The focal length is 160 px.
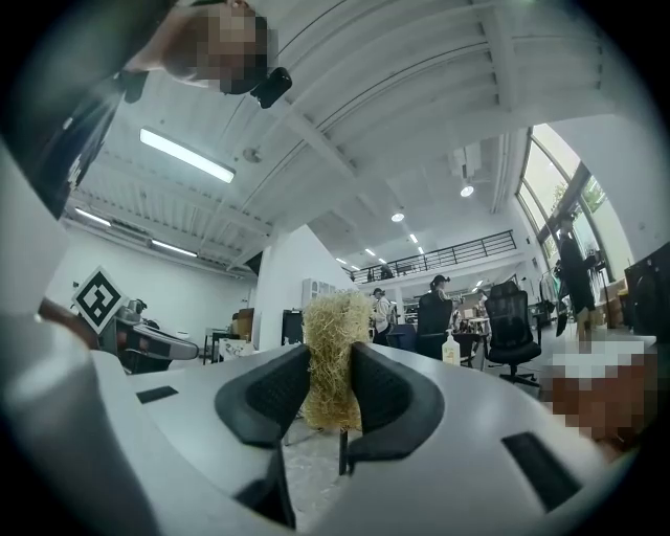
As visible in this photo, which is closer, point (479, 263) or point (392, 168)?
point (392, 168)

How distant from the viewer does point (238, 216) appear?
238.1 cm

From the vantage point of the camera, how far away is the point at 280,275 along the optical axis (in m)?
2.382

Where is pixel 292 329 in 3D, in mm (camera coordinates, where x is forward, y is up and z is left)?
(2094, -907, 563)

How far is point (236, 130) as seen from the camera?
3.849 ft

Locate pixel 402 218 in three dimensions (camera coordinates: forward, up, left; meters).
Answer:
(5.740, 1.815, -2.722)

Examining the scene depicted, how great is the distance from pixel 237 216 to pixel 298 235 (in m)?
1.786

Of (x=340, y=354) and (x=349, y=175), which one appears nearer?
(x=340, y=354)

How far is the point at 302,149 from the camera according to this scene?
1479 millimetres

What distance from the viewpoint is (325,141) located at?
4.330 feet

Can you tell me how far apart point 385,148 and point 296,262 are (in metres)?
2.969

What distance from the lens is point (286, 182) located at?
1915mm

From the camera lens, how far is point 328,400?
0.274 ft

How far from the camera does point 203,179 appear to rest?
1.699m

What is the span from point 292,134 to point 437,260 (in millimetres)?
6268

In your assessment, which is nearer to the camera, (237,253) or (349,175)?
(349,175)

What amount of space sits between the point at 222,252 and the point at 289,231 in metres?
2.224

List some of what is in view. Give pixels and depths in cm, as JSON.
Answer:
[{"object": "scrubber", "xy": [335, 357], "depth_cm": 8.9}]
